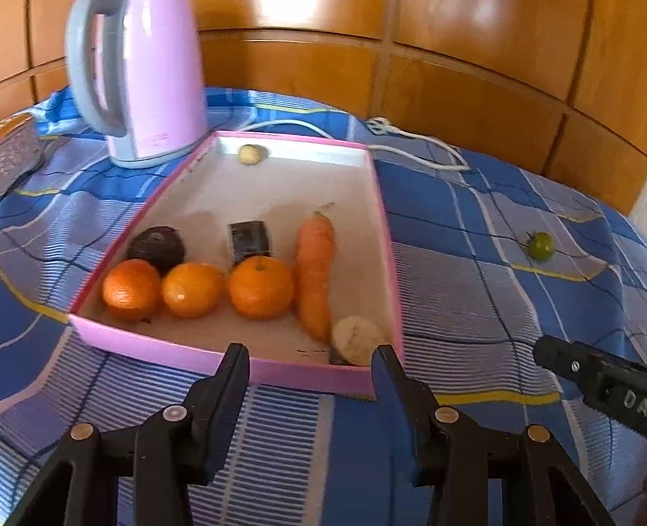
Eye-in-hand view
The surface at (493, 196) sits 16 inches from the camera.
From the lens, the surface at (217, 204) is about 11 inches away.
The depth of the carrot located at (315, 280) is 8 inches.
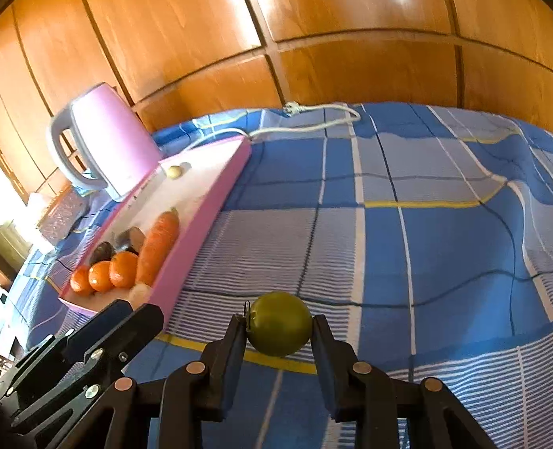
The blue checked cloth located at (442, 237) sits 7 inches from the camera.
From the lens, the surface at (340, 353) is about 3 inches away.
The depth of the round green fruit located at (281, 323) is 4 inches.
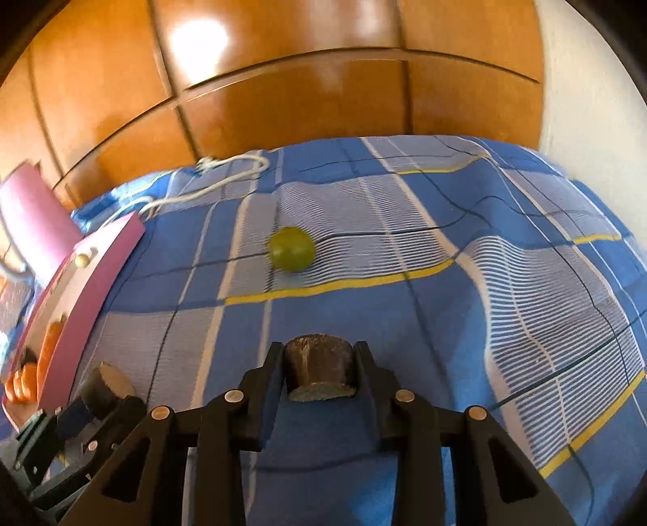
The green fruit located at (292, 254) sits 6 inches from the camera.
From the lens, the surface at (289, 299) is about 6 inches away.
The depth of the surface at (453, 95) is 12 inches.
